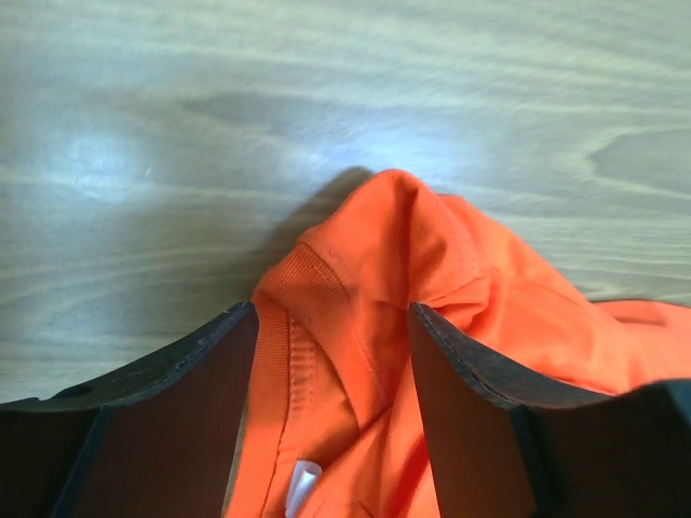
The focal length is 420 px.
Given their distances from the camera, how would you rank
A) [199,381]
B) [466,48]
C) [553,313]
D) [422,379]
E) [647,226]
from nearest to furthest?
[199,381] → [422,379] → [466,48] → [553,313] → [647,226]

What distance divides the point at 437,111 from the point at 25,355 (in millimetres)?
181

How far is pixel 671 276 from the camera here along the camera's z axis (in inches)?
10.10

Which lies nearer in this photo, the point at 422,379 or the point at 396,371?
the point at 422,379

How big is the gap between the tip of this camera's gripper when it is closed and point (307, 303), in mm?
19

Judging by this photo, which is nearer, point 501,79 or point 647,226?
point 501,79

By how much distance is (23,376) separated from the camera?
0.481 ft

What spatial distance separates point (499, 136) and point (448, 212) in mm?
51

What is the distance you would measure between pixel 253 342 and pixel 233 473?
0.258 ft

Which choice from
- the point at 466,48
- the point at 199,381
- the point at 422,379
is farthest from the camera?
the point at 466,48

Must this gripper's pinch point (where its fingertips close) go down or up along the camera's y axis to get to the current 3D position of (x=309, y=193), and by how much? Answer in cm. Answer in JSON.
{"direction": "up", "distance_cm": 4.4}

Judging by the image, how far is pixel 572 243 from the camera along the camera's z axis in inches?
8.71

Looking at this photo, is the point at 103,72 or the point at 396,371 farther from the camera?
the point at 396,371

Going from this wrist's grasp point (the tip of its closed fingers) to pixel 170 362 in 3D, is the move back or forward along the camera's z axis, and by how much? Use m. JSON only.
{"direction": "back", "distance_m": 0.059}

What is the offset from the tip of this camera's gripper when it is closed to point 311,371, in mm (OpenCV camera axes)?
(-10, 28, 26)

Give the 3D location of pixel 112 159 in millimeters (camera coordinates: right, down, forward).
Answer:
(-79, -36, 140)

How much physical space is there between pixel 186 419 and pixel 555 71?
20.5 centimetres

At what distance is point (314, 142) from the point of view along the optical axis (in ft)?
0.533

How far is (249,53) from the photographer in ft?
0.482

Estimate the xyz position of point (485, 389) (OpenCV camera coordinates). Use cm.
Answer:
(2.4, 2.2, 7.3)

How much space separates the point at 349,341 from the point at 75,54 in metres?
0.136

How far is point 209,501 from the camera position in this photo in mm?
98

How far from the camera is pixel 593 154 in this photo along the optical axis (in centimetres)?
21.2

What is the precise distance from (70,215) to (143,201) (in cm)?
2.3

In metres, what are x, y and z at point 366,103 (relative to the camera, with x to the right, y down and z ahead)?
(0.007, -0.064, 0.165)

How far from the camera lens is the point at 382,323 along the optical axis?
179 mm

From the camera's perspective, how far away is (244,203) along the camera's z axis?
0.521ft
